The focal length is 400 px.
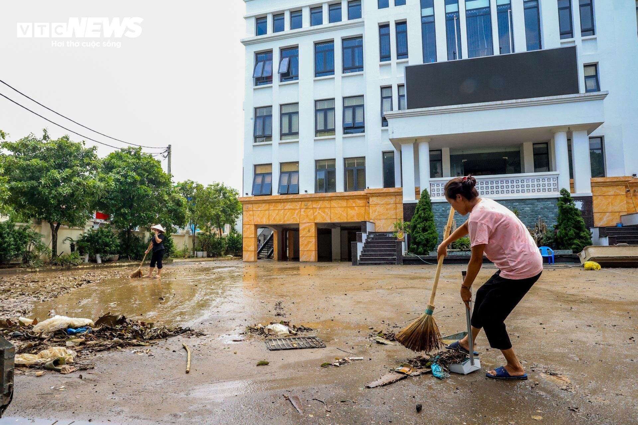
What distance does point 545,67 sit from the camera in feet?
59.1

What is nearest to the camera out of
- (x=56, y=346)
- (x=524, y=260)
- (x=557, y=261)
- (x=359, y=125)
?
(x=524, y=260)

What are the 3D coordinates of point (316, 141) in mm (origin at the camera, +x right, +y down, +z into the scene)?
(-164, -4091, 22984)

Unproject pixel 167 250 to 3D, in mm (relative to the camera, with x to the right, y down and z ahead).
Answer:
(-9501, 2368, 24906)

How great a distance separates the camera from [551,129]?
17312mm

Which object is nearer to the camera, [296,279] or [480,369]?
[480,369]

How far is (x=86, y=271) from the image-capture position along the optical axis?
15227 millimetres

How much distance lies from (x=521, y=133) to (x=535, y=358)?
54.7ft

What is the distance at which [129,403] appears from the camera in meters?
2.89

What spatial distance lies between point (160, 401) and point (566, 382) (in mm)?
3139

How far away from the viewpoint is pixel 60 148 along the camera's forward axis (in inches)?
717

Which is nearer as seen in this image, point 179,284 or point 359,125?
point 179,284

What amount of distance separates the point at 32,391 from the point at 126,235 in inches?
849

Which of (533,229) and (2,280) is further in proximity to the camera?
(533,229)

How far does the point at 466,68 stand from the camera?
18.6m

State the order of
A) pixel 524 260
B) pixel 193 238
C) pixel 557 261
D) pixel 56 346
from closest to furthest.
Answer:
pixel 524 260, pixel 56 346, pixel 557 261, pixel 193 238

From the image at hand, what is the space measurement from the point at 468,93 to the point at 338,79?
7582mm

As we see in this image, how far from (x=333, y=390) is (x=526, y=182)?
16.8 metres

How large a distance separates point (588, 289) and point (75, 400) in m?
8.62

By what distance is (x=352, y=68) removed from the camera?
22906 mm

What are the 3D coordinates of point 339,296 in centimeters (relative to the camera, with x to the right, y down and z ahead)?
(40, 162, 767)

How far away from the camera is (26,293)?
344 inches

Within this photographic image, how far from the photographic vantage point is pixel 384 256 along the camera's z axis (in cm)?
1673
